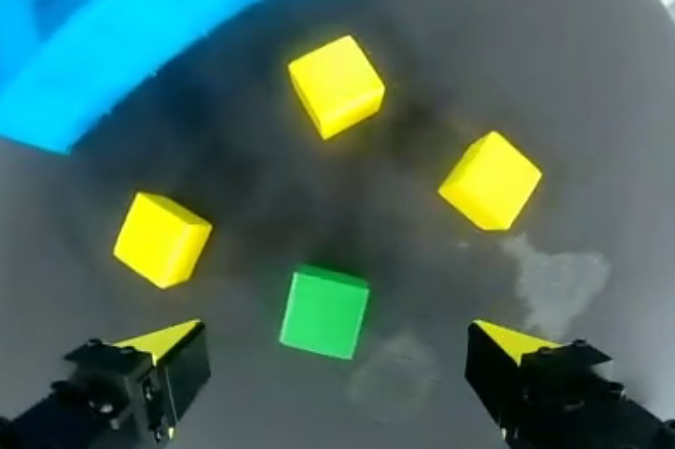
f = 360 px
**What gripper opening do I need for the small green cube?
A: 5.8cm B: 0.7cm C: 2.9cm D: 1.5cm**
C

**Camera-to-small green cube range?
A: 13.2cm B: 3.6cm C: 6.9cm D: 1.9cm**
A

